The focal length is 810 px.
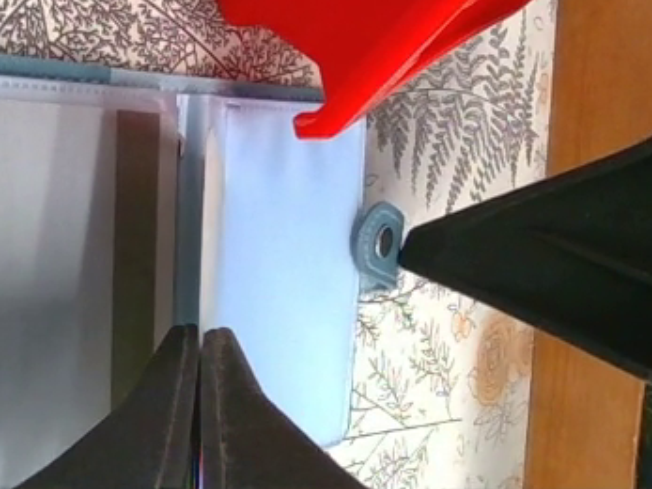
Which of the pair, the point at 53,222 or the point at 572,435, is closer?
the point at 53,222

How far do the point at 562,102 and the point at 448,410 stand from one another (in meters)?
0.155

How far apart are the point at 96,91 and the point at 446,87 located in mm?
175

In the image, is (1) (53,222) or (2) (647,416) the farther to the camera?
(2) (647,416)

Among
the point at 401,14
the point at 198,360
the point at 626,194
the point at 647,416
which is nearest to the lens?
the point at 198,360

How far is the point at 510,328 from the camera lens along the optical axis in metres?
0.376

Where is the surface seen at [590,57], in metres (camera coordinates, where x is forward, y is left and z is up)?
(0.378, -0.116, 0.083)

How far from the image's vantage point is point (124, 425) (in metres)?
0.094

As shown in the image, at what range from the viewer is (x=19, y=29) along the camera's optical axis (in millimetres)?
144

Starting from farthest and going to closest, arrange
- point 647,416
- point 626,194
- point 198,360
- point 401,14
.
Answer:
point 647,416, point 626,194, point 401,14, point 198,360

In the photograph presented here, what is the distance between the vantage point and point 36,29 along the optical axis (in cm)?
14.7

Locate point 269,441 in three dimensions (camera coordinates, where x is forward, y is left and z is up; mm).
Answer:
(92, 7, -22)

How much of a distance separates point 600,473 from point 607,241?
205 mm

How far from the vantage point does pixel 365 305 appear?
0.262 metres

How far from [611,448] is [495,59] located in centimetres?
18.7

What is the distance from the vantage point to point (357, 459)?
0.270 meters

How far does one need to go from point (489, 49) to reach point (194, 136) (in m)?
0.185

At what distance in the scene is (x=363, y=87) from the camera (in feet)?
0.549

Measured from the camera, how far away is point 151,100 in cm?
15.9

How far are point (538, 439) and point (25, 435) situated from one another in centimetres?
31.4

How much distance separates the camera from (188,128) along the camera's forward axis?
172 millimetres

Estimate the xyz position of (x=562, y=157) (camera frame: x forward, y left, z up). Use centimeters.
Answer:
(38.8, -10.7, 4.0)

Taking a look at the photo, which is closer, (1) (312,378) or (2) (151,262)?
(2) (151,262)
